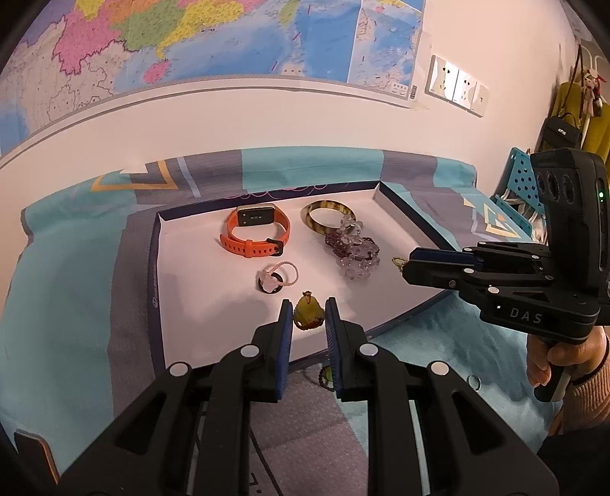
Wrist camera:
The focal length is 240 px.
Checking: how far is the white-lined navy tray located at 154,267 from my camera right now? I need it in mm. Roughly is fine.
=> 173
closer to camera: the yellow-amber pendant located at 308,315 or pixel 364,235?
=> yellow-amber pendant located at 308,315
How far off is pixel 367,181 from whoever took this picture? I need it in mm. Roughly is fine.
=> 316
Quick one: depth of the orange watch located at 256,233? I need it in mm. Roughly is fine.
=> 252
Measure pixel 364,235 to the white-lined navy tray located at 154,267, straight line. I need it in mm. Roughly is fine.
=> 227
What depth would a depth sensor at the camera report for pixel 223,337? I need it in mm. Roughly is fine.
=> 162
